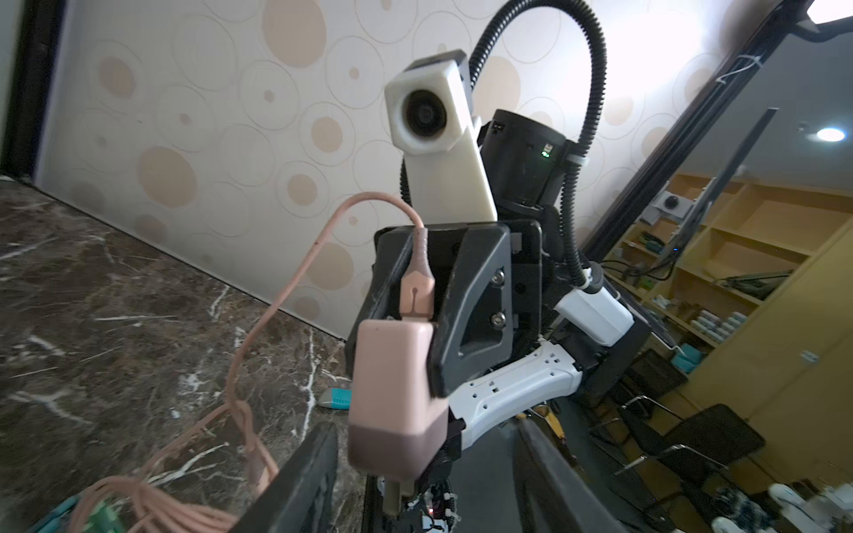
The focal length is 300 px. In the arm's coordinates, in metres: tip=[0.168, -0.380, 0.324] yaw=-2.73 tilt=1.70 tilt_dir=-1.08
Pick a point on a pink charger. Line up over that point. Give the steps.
Pink charger: pixel (392, 368)
Spot straight below the gripper: (420, 439)
Gap right in the image ≈ -0.017 m
Gap up in the image ≈ 0.011 m
Image right, in the arm's axes = (cos(yaw), sin(yaw)) = (cos(-2.73), sin(-2.73)) = (-0.916, -0.400)
Image up, in the arm's axes = (-sin(yaw), cos(yaw)) = (0.400, -0.916)
Move = gap right × image right + gap up × image up = -0.017 × (-0.916, -0.400) + 0.011 × (0.400, -0.916) = (0.020, -0.003) m
Goal = tip + move = (0.168, -0.380) + (0.020, -0.003) = (0.188, -0.383) m
Length of the move = √(0.020² + (-0.003)²) = 0.02022 m
Already lined up (within 0.02 m)? 0.02022 ≥ 0.02, so no
